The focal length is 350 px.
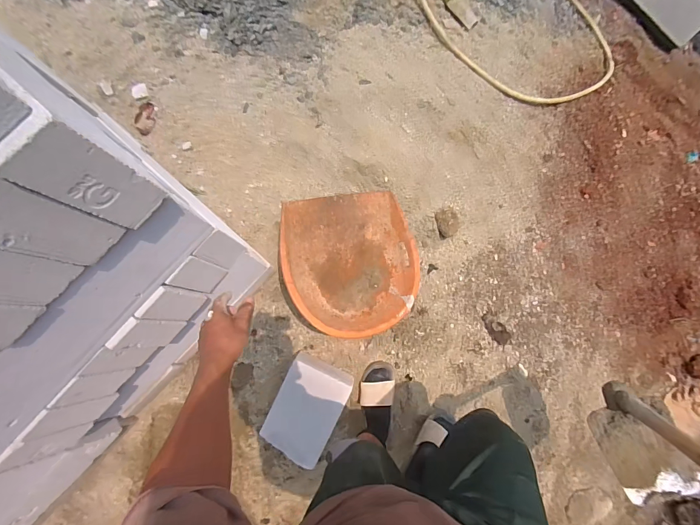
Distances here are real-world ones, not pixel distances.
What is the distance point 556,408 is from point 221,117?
1586 millimetres

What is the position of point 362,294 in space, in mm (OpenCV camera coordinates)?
(41, 106, 1169)

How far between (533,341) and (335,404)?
73.4cm

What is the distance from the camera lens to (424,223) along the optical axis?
4.123 feet

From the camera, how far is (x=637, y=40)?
1848 mm

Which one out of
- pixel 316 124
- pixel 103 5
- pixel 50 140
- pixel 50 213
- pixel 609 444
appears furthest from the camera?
pixel 103 5

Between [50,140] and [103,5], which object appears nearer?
[50,140]

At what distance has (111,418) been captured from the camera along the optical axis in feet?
3.160

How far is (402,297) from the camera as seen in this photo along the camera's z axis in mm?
1095

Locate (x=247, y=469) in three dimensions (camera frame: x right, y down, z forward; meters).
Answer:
(-0.344, 0.692, 1.172)

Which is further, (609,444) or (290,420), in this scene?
(290,420)

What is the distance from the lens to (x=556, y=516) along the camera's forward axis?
1.165m

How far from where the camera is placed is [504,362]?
120.5 centimetres

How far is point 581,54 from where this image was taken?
161.5 cm

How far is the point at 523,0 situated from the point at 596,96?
1.710ft

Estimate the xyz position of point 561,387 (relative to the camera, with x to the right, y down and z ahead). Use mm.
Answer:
(743, 438, 1228)

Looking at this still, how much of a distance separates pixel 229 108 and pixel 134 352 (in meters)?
0.929

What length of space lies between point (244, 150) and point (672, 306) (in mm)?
1695

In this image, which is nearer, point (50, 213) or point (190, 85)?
point (50, 213)

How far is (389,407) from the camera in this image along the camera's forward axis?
1.137m

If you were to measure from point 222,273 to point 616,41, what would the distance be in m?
2.239

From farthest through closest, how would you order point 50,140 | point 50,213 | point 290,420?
point 290,420, point 50,213, point 50,140

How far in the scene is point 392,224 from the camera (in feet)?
3.739
